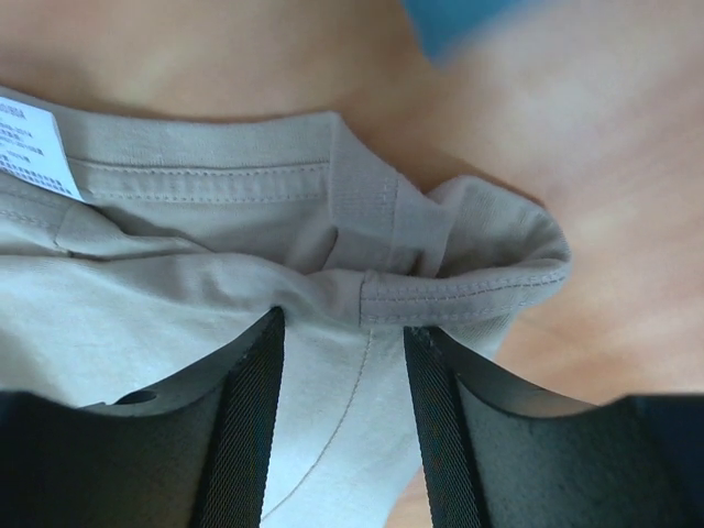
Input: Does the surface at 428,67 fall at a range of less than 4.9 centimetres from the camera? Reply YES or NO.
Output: NO.
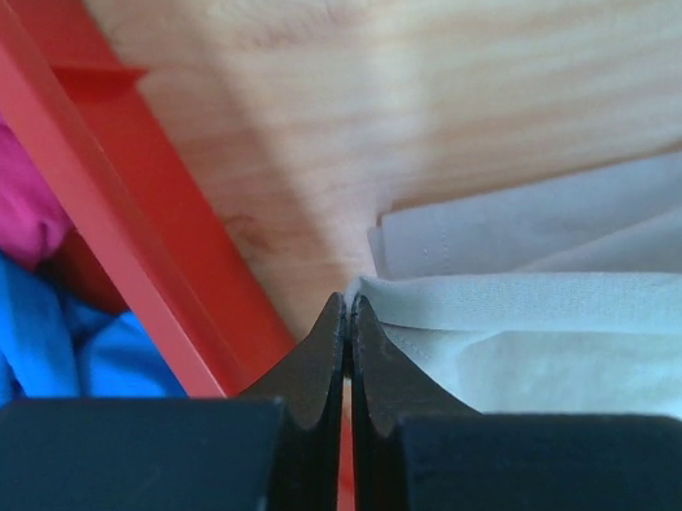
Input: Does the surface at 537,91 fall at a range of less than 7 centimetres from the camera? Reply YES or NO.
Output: NO.
